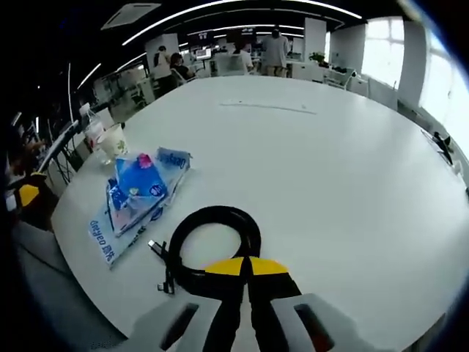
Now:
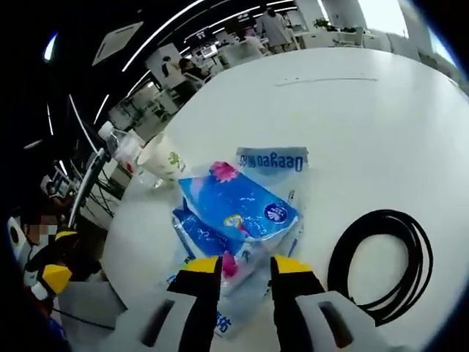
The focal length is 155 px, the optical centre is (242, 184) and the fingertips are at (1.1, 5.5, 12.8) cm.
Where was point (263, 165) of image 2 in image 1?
[165, 161]
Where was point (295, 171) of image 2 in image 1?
[179, 168]
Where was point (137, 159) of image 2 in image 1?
[98, 138]
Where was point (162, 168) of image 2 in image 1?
[112, 149]
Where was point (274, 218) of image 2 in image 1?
[153, 193]
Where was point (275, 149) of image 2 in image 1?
[174, 151]
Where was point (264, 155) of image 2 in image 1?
[167, 154]
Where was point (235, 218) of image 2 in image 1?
[136, 189]
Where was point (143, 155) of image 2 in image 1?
[103, 136]
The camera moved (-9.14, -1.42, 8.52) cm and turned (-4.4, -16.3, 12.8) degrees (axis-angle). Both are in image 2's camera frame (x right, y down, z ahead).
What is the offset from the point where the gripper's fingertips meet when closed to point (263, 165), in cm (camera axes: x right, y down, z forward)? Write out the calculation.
In image 1: (165, 161)
Lens distortion: too large to triangulate
Depth by eye ≈ 18.1 cm
Right of the camera = (x − centre x) × depth / focal length = (263 − 242) × 18.1 / 155 = 2.5 cm
Down from the camera = (y − centre y) × depth / focal length = (165 − 184) × 18.1 / 155 = -2.2 cm
Offset = (right, down, depth) − fingertips = (2.5, -2.2, 18.1) − (1.1, 5.5, 12.8) = (1.4, -7.7, 5.3) cm
Would the fingertips close on that exact spot? no
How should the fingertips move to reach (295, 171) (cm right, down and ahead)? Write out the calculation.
In image 1: (179, 168)
Lens distortion: too large to triangulate
Depth by eye ≈ 15.6 cm
Right of the camera ≈ 5.6 cm
Down from the camera ≈ -1.4 cm
Offset = (right, down, depth) − fingertips = (5.6, -1.4, 15.6) − (1.1, 5.5, 12.8) = (4.5, -6.9, 2.8) cm
Would the fingertips close on that exact spot? no
